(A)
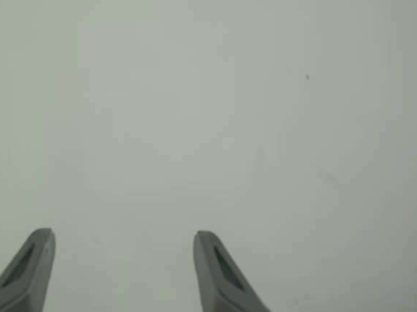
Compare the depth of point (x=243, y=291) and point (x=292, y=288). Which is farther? Point (x=292, y=288)
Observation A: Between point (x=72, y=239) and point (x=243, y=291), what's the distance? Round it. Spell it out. Sixty-five centimetres
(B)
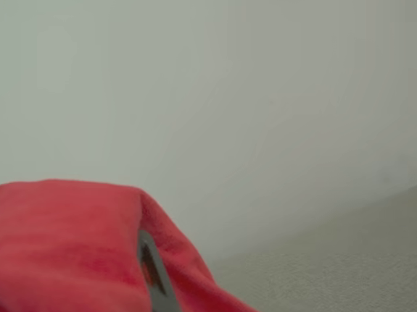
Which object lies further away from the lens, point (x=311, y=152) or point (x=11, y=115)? Point (x=311, y=152)
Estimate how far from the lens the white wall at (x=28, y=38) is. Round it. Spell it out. Sixty centimetres
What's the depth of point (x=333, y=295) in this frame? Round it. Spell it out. Forty centimetres
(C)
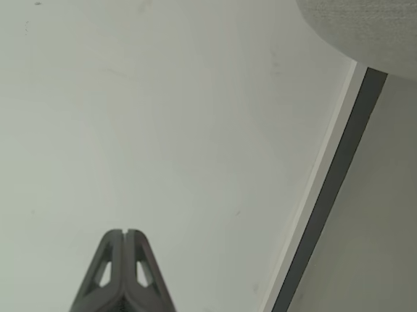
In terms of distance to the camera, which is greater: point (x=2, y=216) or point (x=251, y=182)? Point (x=251, y=182)
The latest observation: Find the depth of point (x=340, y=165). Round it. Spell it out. Seventy-six centimetres
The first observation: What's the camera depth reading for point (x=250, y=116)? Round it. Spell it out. Sixty-one centimetres
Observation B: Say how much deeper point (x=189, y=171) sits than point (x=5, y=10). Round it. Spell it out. Eighteen centimetres
